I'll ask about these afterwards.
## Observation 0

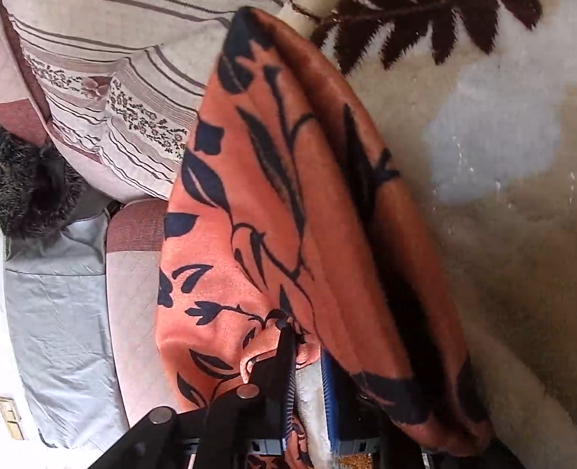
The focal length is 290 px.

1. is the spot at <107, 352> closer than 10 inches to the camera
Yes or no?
no
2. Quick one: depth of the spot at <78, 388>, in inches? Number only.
20.9
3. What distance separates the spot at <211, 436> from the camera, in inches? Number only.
2.1
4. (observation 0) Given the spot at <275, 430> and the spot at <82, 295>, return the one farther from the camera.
spot at <82, 295>
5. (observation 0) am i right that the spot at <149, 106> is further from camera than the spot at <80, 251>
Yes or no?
no
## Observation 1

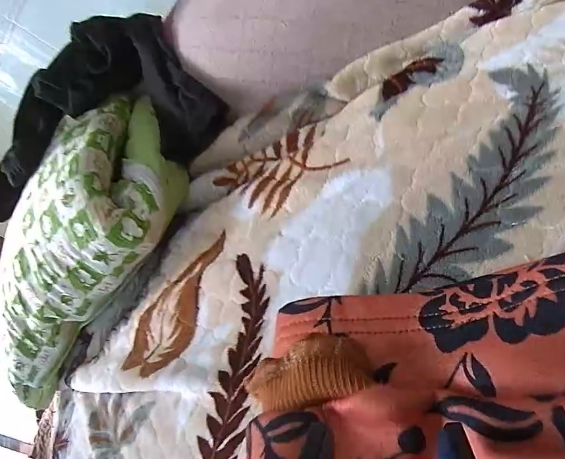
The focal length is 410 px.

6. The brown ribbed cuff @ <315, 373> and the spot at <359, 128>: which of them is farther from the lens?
spot at <359, 128>
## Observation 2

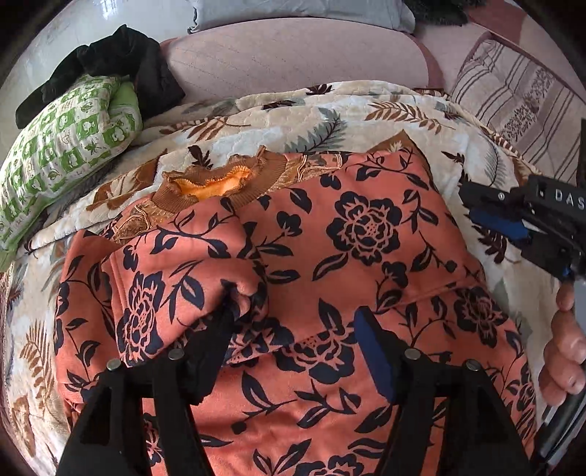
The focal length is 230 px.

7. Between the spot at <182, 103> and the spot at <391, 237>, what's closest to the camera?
spot at <391, 237>
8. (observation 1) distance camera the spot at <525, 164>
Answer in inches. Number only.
7.3
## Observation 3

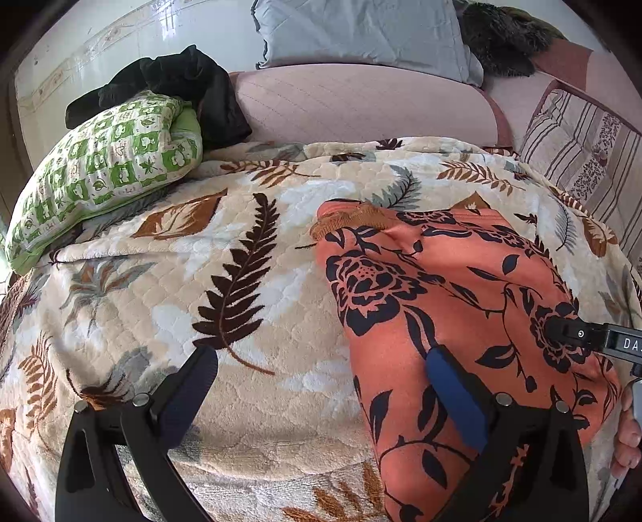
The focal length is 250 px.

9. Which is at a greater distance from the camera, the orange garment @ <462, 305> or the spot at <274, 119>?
spot at <274, 119>
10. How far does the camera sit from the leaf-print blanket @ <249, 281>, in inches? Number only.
8.8
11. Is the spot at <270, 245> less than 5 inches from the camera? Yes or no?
no
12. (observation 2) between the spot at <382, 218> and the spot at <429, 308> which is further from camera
spot at <382, 218>
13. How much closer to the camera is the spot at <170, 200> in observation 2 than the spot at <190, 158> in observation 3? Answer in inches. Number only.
3.4
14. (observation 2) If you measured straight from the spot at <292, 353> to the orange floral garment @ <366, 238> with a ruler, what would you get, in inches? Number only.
4.7
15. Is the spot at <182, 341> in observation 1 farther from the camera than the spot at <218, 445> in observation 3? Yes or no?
yes
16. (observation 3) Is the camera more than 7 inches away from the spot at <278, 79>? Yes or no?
yes
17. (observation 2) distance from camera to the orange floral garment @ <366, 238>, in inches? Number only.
7.7
